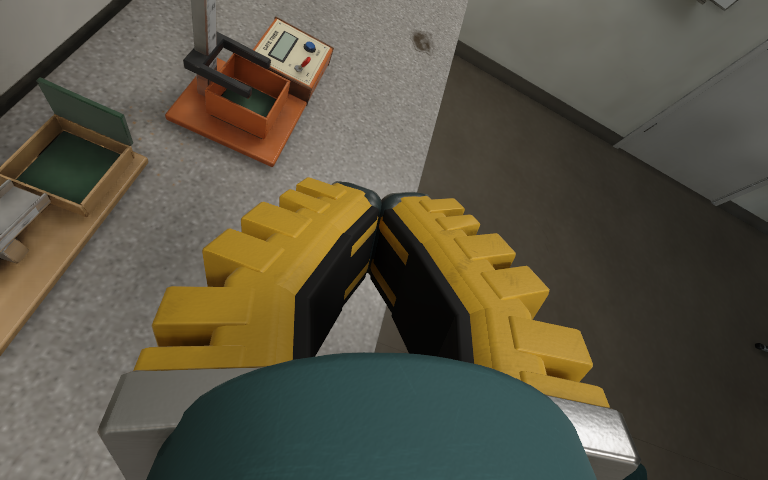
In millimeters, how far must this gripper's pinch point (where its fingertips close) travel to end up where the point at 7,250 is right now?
510

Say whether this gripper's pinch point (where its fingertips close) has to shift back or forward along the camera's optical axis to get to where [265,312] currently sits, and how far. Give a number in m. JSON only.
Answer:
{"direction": "back", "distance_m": 0.049}

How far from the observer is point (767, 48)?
2.05m

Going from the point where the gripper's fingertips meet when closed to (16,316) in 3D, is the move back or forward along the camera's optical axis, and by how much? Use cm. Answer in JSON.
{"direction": "forward", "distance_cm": 30.5}

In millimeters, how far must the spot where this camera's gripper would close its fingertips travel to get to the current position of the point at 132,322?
491

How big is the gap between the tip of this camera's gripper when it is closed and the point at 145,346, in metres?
0.48

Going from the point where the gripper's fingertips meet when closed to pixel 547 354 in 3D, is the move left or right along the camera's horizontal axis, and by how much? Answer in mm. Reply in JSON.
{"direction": "right", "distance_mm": 35}

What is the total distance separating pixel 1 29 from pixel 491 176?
2.06 m

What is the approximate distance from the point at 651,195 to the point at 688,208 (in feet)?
1.32

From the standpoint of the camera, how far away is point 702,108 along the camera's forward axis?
2428 mm

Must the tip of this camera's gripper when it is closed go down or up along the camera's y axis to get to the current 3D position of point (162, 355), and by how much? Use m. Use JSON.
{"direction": "down", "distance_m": 0.016}

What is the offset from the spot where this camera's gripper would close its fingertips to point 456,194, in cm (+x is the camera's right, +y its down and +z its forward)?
(39.6, -24.9, 191.0)

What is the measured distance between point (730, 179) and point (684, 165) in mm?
364

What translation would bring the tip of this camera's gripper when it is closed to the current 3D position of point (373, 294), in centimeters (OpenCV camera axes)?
(-1.4, 8.8, 49.9)

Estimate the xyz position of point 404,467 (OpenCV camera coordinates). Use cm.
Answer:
(0.2, 2.2, 3.6)

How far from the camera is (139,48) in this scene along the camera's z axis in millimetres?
635

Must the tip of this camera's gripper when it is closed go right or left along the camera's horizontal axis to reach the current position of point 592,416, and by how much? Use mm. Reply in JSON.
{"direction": "right", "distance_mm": 37}

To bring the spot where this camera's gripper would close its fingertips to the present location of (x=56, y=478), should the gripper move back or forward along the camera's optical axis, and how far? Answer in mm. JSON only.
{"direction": "forward", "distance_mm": 280}

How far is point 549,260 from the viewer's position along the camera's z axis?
6.872ft

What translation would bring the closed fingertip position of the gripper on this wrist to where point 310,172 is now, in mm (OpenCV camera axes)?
(-127, -122, 546)
